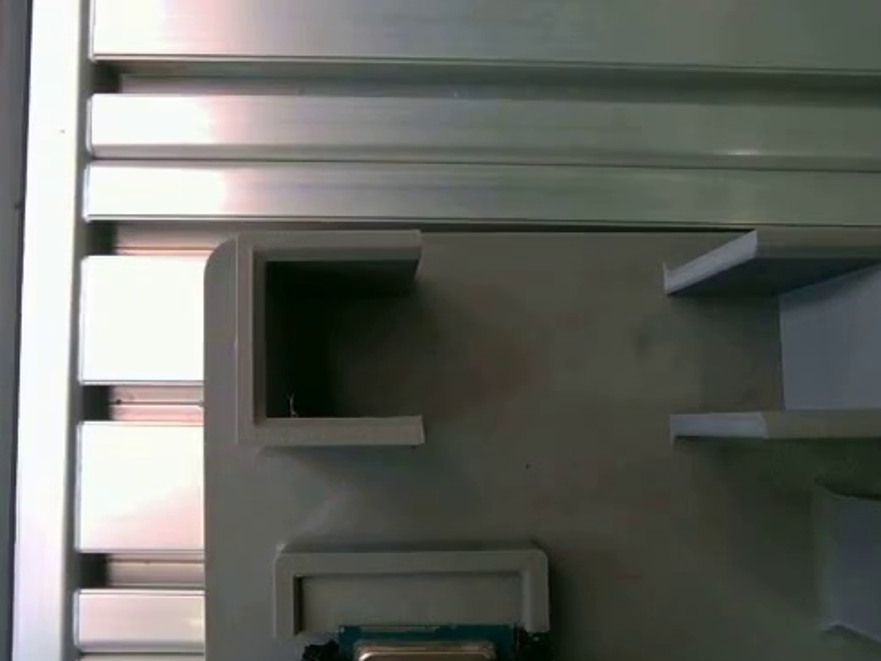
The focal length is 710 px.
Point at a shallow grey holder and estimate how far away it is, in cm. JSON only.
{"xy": [853, 289], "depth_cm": 14.2}
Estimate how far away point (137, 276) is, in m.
0.171
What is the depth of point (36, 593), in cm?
16.8
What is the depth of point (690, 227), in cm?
17.5
